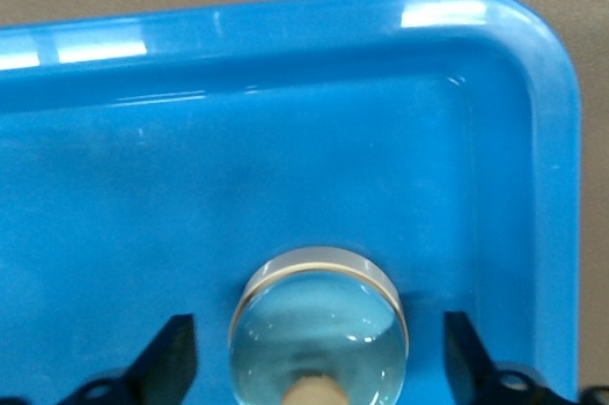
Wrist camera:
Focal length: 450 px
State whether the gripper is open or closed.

The gripper is open.

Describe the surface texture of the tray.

Smooth and glossy.

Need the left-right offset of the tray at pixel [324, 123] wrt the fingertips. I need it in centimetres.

0.3 centimetres to the right

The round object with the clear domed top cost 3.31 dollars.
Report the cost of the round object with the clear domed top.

3.31 dollars

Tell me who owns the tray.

Can't tell from the photo.

